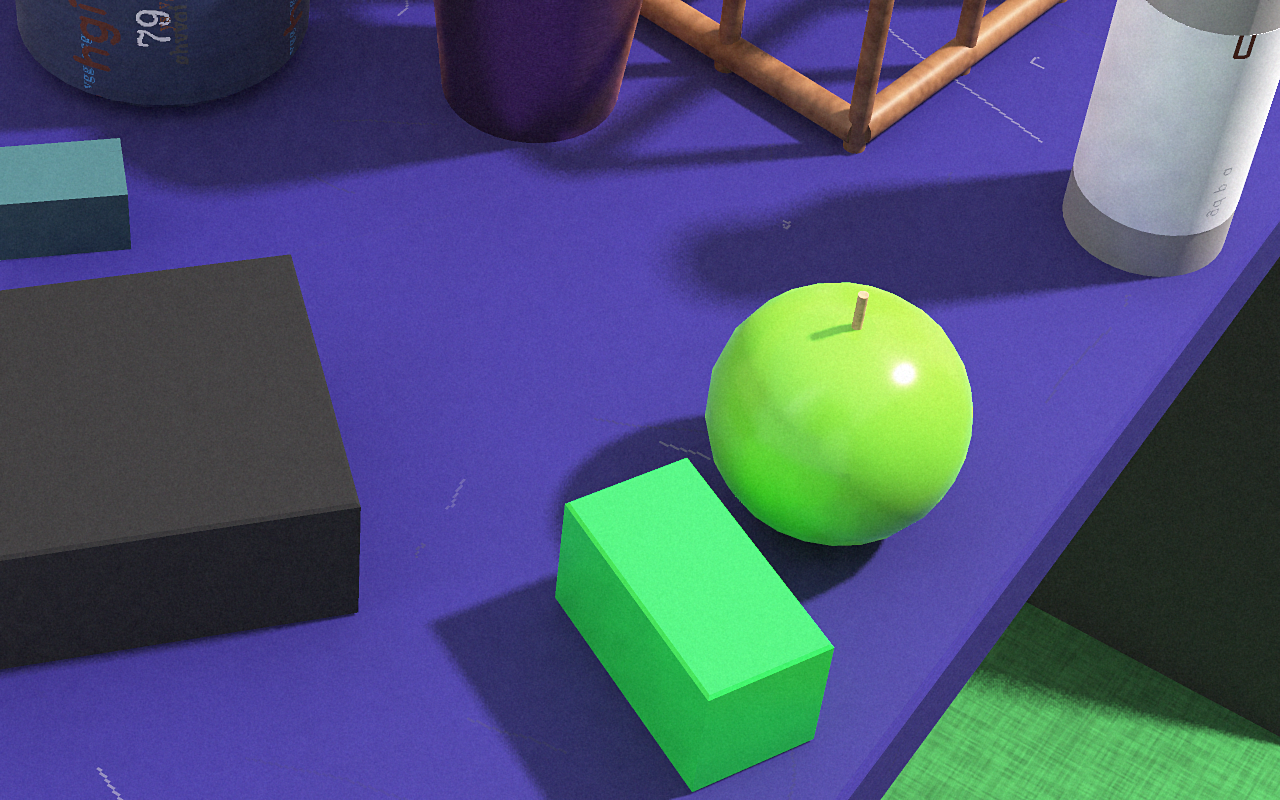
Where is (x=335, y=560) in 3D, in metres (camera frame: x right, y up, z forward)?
(-0.068, -0.036, 0.602)

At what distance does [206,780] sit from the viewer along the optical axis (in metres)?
0.583

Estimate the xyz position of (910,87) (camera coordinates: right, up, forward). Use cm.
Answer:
(7.5, 8.7, 75.1)

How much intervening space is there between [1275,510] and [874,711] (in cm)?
111.9

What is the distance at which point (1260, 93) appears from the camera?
0.682 meters

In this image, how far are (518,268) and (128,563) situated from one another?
0.518 ft

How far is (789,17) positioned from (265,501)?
0.267 meters

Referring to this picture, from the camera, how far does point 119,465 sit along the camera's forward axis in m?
0.592

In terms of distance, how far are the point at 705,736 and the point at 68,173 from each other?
0.230m

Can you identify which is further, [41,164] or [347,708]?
[41,164]

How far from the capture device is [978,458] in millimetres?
669

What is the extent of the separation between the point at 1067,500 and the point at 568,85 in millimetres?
174

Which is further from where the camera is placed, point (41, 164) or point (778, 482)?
point (41, 164)

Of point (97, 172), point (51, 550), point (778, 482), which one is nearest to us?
point (51, 550)

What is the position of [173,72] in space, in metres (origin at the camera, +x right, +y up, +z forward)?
(-0.124, 0.087, 0.717)

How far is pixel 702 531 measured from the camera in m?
0.599

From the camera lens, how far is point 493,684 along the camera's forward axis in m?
0.608

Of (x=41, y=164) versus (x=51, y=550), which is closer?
(x=51, y=550)

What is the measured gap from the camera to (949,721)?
70.05 inches

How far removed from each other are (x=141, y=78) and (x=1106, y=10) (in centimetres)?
28.4

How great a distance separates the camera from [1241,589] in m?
1.734

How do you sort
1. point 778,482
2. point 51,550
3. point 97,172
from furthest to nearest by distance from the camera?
1. point 97,172
2. point 778,482
3. point 51,550

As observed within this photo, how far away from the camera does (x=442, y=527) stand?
2.094 ft
